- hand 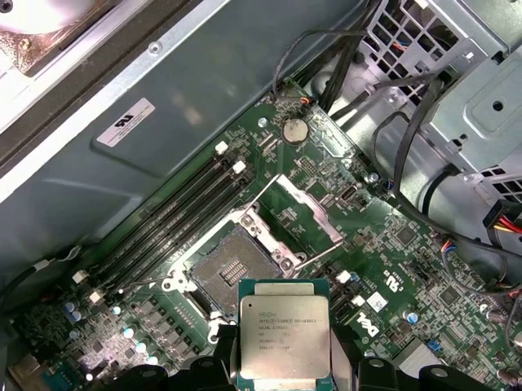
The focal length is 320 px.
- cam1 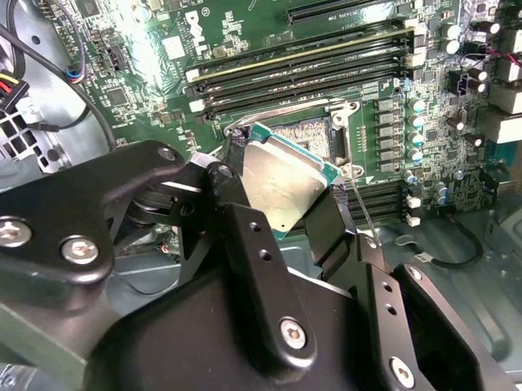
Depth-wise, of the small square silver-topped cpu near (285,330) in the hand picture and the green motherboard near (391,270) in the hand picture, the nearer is the small square silver-topped cpu.
